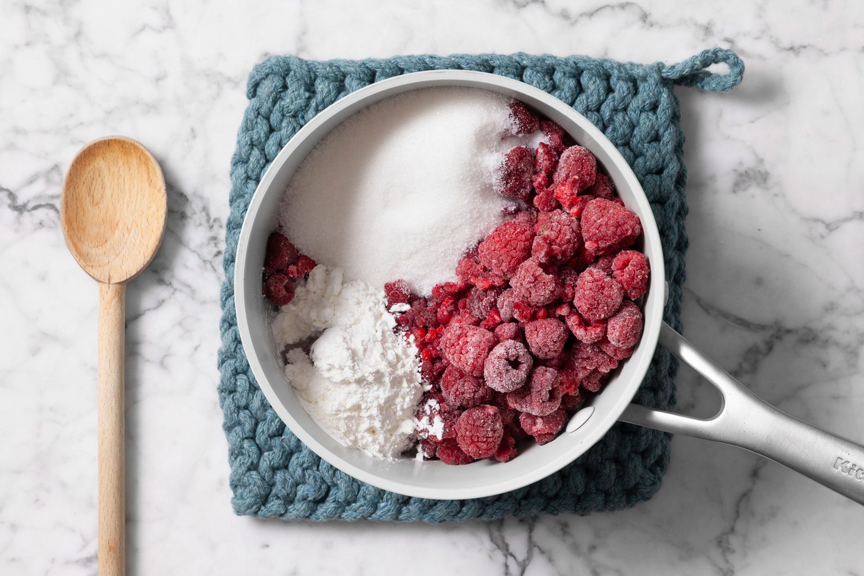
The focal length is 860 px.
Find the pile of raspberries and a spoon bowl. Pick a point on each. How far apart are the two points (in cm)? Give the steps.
Pile of raspberries: pixel (527, 307), depth: about 34.0 cm
Spoon bowl: pixel (114, 208), depth: about 41.6 cm
Gap across the image: about 19.7 cm
Depth gap = 41.6 - 34.0 = 7.6 cm
Straight-line distance = sqrt(gap across the image^2 + depth gap^2) = sqrt(19.7^2 + 7.6^2) = 21.1 cm
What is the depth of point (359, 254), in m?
0.37
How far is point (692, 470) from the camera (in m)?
0.43
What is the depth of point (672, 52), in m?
0.43
